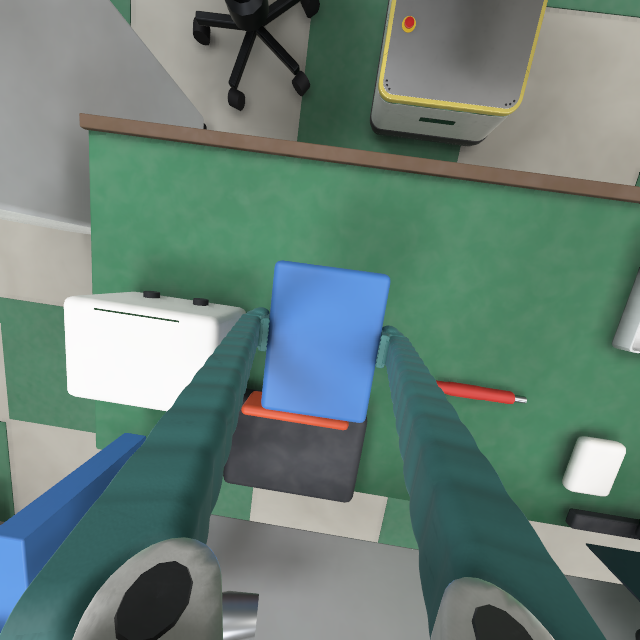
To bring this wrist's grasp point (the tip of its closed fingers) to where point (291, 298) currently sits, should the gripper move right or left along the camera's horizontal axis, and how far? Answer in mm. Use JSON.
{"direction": "left", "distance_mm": 36}

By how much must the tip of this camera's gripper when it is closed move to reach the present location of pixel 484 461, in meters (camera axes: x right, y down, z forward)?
(0.052, 0.029, -0.219)

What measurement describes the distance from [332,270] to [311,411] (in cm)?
16.7

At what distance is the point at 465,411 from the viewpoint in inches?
21.46

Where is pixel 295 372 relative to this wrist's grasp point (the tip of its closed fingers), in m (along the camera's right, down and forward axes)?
(-0.033, 0.041, -0.020)

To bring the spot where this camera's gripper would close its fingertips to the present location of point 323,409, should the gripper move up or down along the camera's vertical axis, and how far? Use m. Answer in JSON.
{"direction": "down", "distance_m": 0.087}

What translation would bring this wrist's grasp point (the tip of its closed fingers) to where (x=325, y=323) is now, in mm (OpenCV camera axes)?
(2, -16, -31)

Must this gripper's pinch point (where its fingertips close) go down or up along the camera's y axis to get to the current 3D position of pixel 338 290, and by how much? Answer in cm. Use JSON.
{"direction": "up", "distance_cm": 5.2}

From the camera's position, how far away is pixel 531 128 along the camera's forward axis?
43.97 inches

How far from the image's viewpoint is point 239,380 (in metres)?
0.123

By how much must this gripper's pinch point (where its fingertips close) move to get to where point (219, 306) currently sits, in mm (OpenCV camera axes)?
(-208, -47, 189)

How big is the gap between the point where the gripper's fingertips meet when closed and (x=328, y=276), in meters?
0.078

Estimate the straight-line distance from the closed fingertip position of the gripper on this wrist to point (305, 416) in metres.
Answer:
0.209

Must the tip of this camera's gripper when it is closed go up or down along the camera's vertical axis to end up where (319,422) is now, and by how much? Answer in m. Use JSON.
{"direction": "down", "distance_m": 0.165}

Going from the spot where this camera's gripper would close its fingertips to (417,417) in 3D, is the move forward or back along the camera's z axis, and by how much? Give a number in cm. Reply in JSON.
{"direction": "back", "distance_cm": 19.1}

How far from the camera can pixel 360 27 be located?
107.8 centimetres

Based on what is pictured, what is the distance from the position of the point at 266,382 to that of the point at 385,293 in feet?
0.560

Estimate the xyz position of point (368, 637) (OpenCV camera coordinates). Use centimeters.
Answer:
(8.1, 52.8, 40.3)

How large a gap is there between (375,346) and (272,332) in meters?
0.118

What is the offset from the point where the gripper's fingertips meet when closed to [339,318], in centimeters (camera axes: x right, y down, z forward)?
(1.7, -2.1, -3.3)
